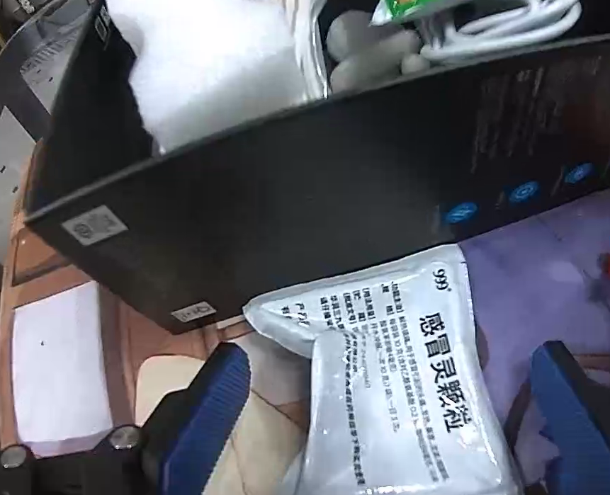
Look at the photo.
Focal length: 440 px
the black box at column 366, row 157 depth (from camera) = 91 mm
distance camera to the medicine sachet at column 394, row 398 = 112 mm
the medicine sachet at column 394, row 398 / the black box at column 366, row 157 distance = 65 mm
which farther the spot at column 148, row 64 vs the spot at column 241, row 362 = The spot at column 241, row 362
